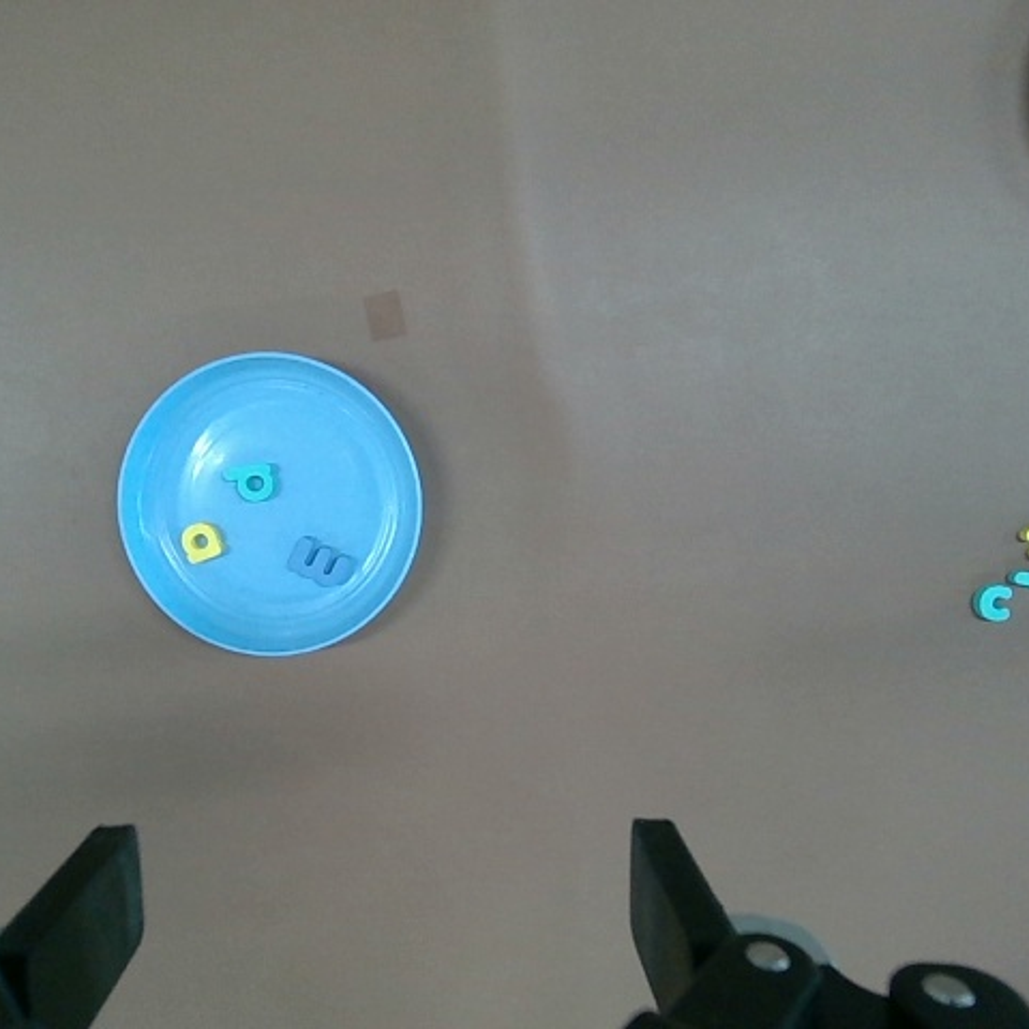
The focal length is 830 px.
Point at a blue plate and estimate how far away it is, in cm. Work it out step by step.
Location: (271, 481)
Opposite edges: (118, 503), (421, 503)
Size in pixels = 421 - 118 = 303 px
True size ≈ 19.7 cm
Depth = focal length * true size / size in pixels = 830 * 19.7 / 303 = 54.0 cm
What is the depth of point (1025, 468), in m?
0.56
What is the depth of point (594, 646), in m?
0.57
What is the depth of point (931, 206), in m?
0.54
